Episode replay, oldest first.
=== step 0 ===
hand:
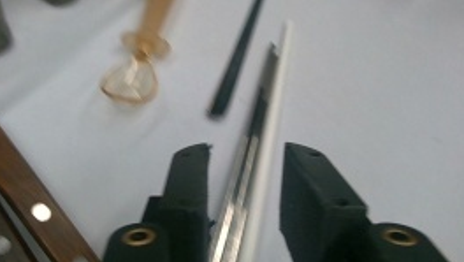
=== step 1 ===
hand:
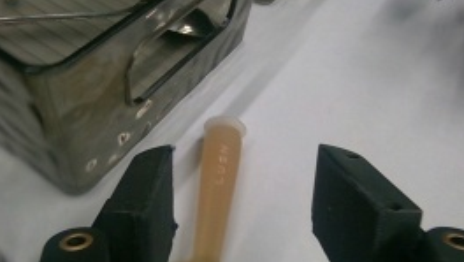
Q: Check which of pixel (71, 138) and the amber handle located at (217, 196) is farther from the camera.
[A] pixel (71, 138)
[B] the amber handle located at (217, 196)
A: B
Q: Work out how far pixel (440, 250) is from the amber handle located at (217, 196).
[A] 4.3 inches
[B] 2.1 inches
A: A
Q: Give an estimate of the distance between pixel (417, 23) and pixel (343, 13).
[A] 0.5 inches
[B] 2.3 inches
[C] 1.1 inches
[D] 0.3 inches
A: B
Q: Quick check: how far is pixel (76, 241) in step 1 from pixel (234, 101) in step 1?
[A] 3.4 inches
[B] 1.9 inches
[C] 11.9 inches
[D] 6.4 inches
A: D
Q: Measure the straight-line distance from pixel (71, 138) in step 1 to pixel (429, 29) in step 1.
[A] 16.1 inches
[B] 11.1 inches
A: B
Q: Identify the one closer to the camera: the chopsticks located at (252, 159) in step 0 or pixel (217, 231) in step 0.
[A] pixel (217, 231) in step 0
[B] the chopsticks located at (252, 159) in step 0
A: A
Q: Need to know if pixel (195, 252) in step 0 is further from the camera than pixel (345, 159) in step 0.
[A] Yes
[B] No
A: B
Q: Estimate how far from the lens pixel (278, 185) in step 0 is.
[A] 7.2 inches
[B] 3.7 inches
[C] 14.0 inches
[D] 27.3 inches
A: A
